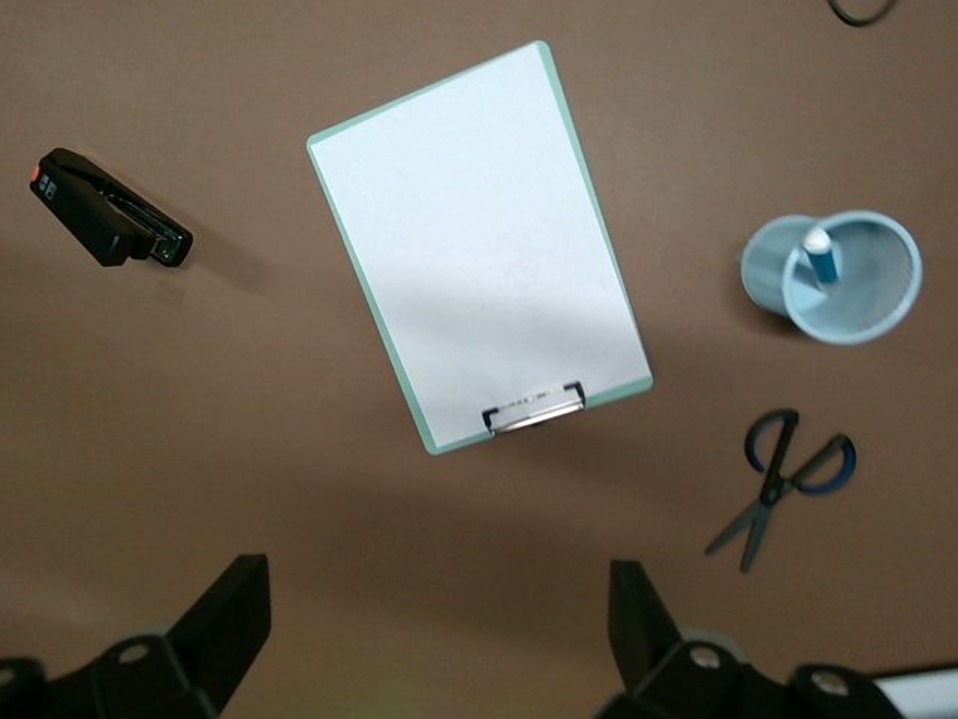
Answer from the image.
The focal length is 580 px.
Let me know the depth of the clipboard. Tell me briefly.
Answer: Looking through the camera, the clipboard is about 50.1 centimetres away.
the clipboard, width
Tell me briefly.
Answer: From the image, the width of the clipboard is estimated at 22.2 centimetres.
